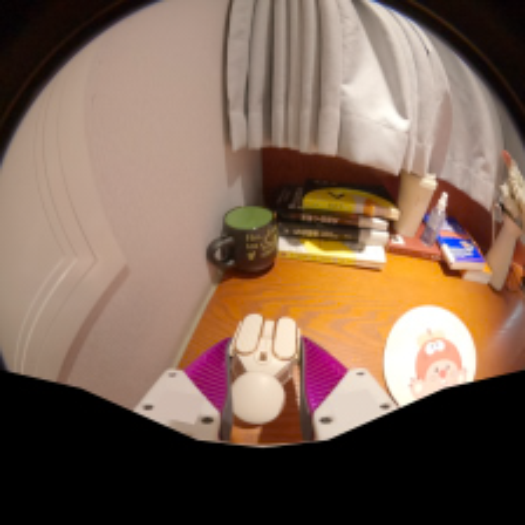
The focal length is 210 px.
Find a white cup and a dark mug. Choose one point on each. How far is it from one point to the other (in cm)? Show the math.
White cup: pixel (416, 193), depth ~ 31.4 cm
Dark mug: pixel (249, 240), depth ~ 29.6 cm
Difference across the image ~ 35.1 cm
Depth difference = 31.4 - 29.6 = 1.8 cm
Distance = sqrt(difference across the image**2 + depth difference**2) = sqrt(35.1**2 + 1.8**2) = 35.1 cm
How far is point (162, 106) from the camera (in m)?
0.140
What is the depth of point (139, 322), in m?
0.170
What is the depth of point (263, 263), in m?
0.330
